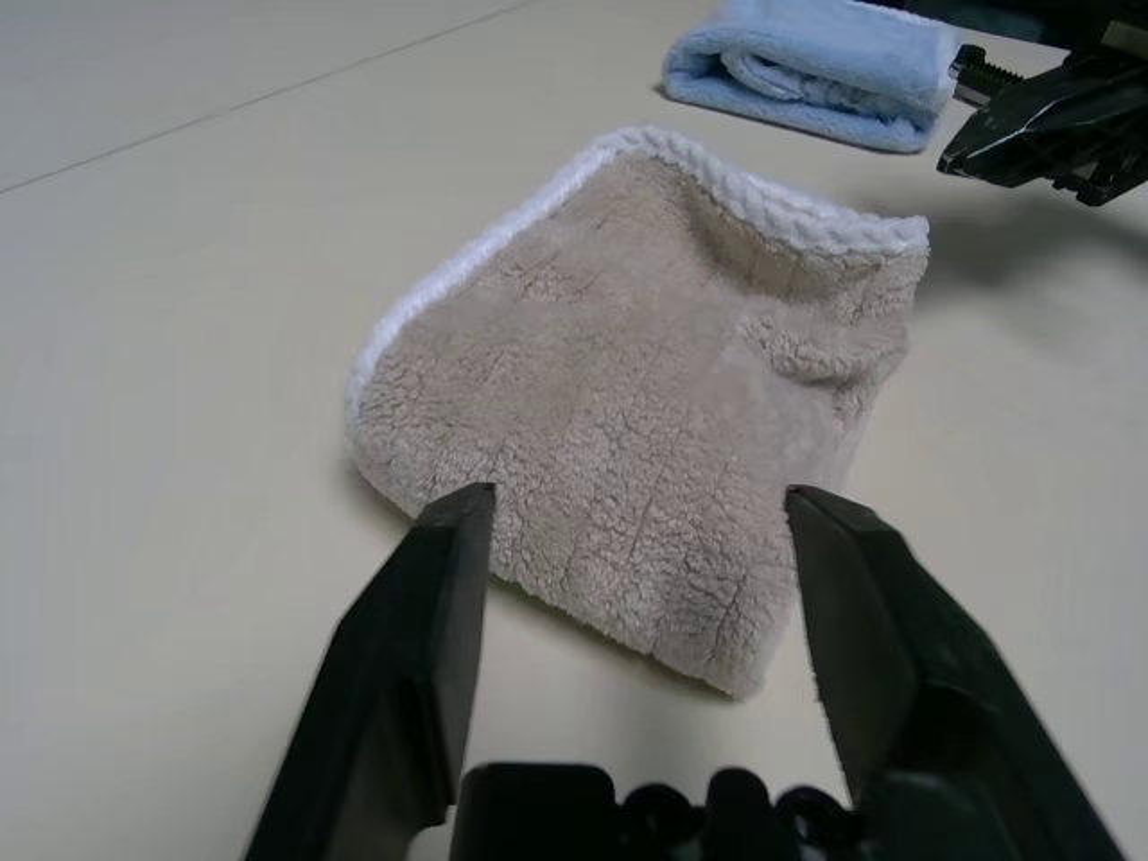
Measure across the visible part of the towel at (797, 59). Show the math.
True span: about 15.6 cm
Opposite edges: (685, 35), (951, 94)
Span in the image = sqrt((951 - 685)^2 + (94 - 35)^2) = 272 px
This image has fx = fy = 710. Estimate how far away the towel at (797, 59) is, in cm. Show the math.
Distance from the camera = focal length * true span / span in the image = 710 * 15.6 / 272 = 40.7 cm
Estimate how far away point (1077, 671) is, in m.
0.19
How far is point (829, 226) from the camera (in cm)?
21.3
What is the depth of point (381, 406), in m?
0.19
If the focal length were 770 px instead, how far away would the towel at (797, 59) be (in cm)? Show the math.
Distance from the camera = focal length * true span / span in the image = 770 * 15.6 / 272 = 44.2 cm
